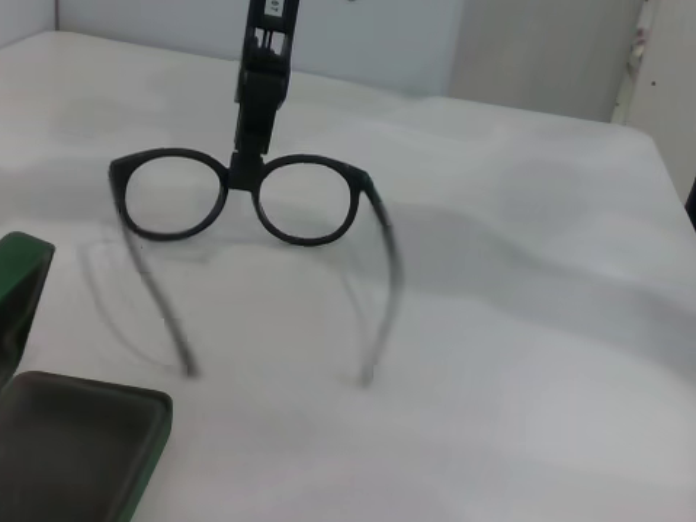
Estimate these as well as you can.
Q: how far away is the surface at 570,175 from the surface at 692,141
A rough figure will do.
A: 56 inches
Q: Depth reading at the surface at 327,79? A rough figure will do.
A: 34 inches
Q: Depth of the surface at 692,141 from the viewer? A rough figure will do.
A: 78 inches
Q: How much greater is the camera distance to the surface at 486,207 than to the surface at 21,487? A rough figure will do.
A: 12 inches
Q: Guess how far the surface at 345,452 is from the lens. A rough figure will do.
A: 14 inches
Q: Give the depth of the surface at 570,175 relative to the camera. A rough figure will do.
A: 27 inches
